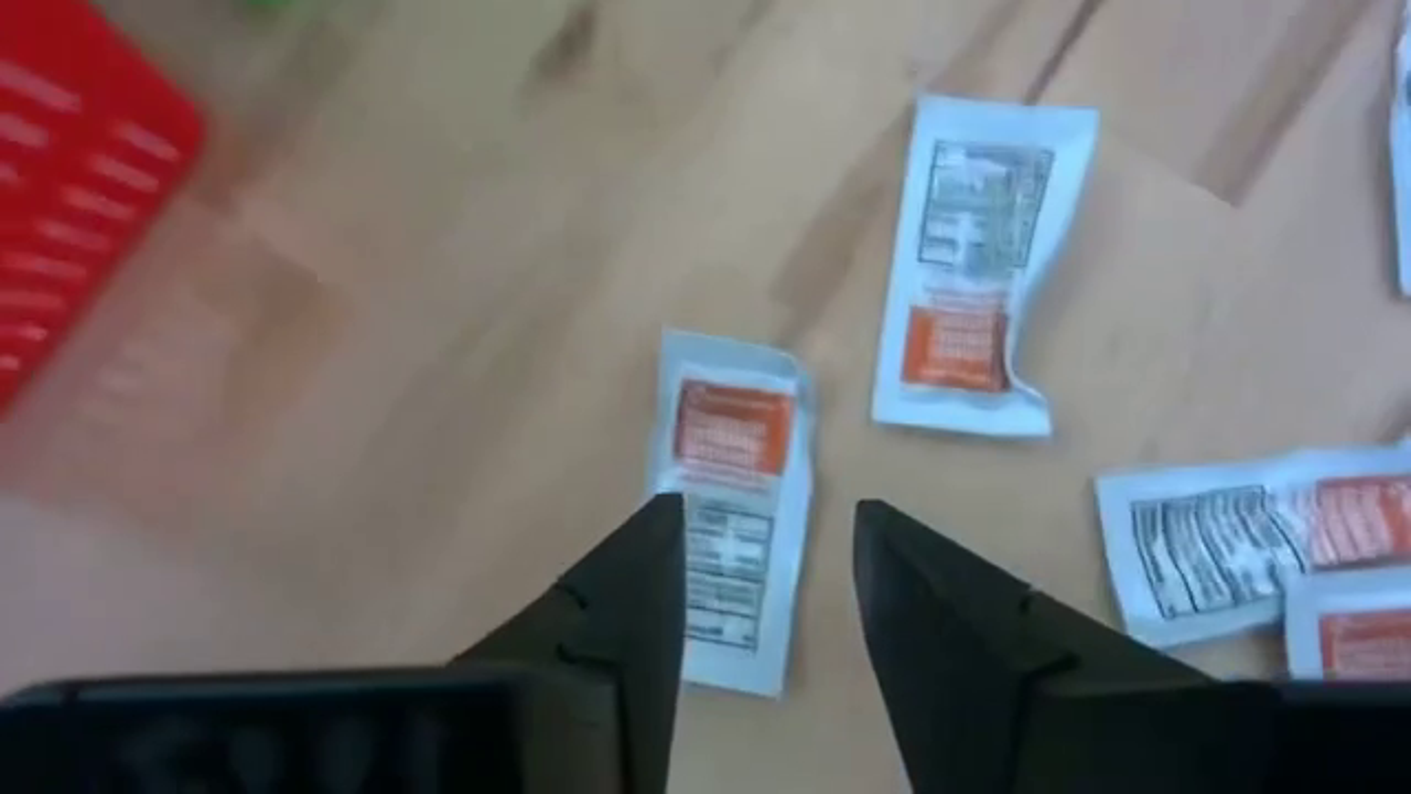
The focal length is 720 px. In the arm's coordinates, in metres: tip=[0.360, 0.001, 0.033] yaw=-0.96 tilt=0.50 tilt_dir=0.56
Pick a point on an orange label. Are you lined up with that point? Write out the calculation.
Orange label: pixel (733, 420)
Spot straight below the gripper: (762, 525)
Offset right in the picture ~ -0.005 m
Offset up in the picture ~ 0.019 m
Picture right, in the arm's axes = (cos(yaw), sin(yaw)) = (cos(-0.96), sin(-0.96)) = (0.574, -0.819)
Picture up, in the arm's axes = (-sin(yaw), cos(yaw)) = (0.819, 0.574)
Move = offset right * picture right + offset up * picture up = -0.005 * (0.574, -0.819) + 0.019 * (0.819, 0.574) = (0.013, 0.015) m
Goal = tip + move = (0.360, 0.001) + (0.013, 0.015) = (0.373, 0.016) m
Distance to move = sqrt(0.013**2 + 0.015**2) = 0.01985 m
Lined up (within 0.02 m)? 0.01985 < 0.02, so yes
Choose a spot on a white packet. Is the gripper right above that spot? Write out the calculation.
White packet: pixel (1002, 155)
Spot straight below the gripper: (762, 525)
Offset right in the picture ~ 0.047 m
Offset up in the picture ~ 0.070 m
Picture right, in the arm's axes = (cos(yaw), sin(yaw)) = (cos(-0.96), sin(-0.96)) = (0.574, -0.819)
Picture up, in the arm's axes = (-sin(yaw), cos(yaw)) = (0.819, 0.574)
Move = offset right * picture right + offset up * picture up = 0.047 * (0.574, -0.819) + 0.070 * (0.819, 0.574) = (0.084, 0.002) m
Goal = tip + move = (0.360, 0.001) + (0.084, 0.002) = (0.444, 0.003) m
Distance to move = sqrt(0.084**2 + 0.002**2) = 0.084 m
Lined up (within 0.02 m)? 0.084 >= 0.02, so no
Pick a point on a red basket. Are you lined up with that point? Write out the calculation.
Red basket: pixel (100, 124)
Spot straight below the gripper: (762, 525)
Offset right in the picture ~ -0.113 m
Offset up in the picture ~ 0.067 m
Picture right, in the arm's axes = (cos(yaw), sin(yaw)) = (cos(-0.96), sin(-0.96)) = (0.574, -0.819)
Picture up, in the arm's axes = (-sin(yaw), cos(yaw)) = (0.819, 0.574)
Move = offset right * picture right + offset up * picture up = -0.113 * (0.574, -0.819) + 0.067 * (0.819, 0.574) = (-0.010, 0.131) m
Goal = tip + move = (0.360, 0.001) + (-0.010, 0.131) = (0.350, 0.132) m
Distance to move = sqrt((-0.010)**2 + 0.131**2) = 0.131 m
Lined up (within 0.02 m)? 0.131 >= 0.02, so no
